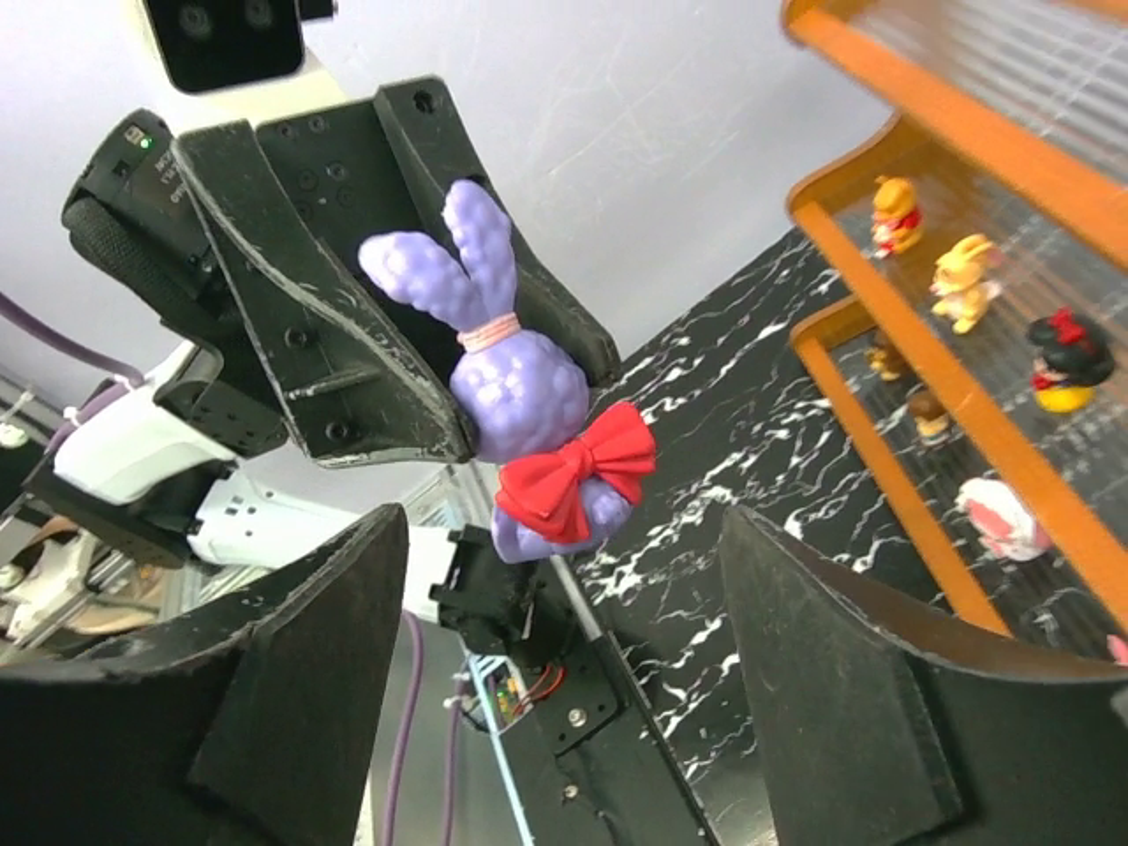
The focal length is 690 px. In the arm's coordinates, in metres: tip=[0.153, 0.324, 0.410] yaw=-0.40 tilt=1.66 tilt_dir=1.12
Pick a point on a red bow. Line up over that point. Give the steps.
Red bow: pixel (566, 485)
Spot straight below the gripper: (562, 520)
Gap right in the image ~ 0.001 m
Gap up in the image ~ 0.009 m
Image right, in the arm's axes = (cos(yaw), sin(yaw)) = (cos(-0.40), sin(-0.40)) = (0.921, -0.389)
Image up, in the arm's axes = (-sin(yaw), cos(yaw)) = (0.389, 0.921)
Move = gap right * image right + gap up * image up = 0.001 * (0.921, -0.389) + 0.009 * (0.389, 0.921) = (0.004, 0.008) m
New position = tip + move = (0.153, 0.324) + (0.004, 0.008) = (0.157, 0.332) m
Length of the move = sqrt(0.004**2 + 0.008**2) = 0.009 m
Already lined up (within 0.02 m)? 0.009 < 0.02, so yes
